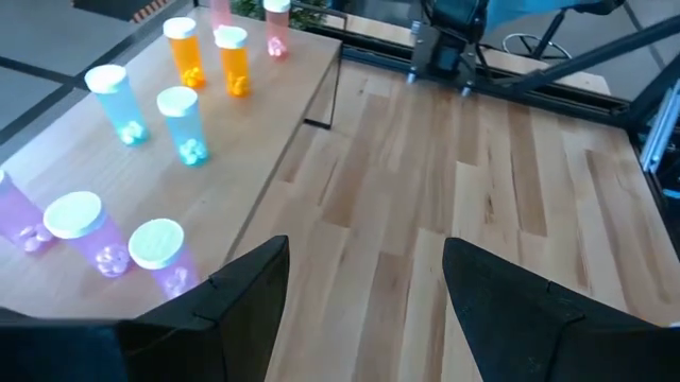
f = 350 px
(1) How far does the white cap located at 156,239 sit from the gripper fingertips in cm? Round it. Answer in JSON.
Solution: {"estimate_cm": 13}
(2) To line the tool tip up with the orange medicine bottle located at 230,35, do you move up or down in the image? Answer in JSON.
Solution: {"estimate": "up"}
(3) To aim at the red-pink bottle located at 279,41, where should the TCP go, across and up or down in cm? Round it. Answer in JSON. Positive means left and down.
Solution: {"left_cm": 8, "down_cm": -9}
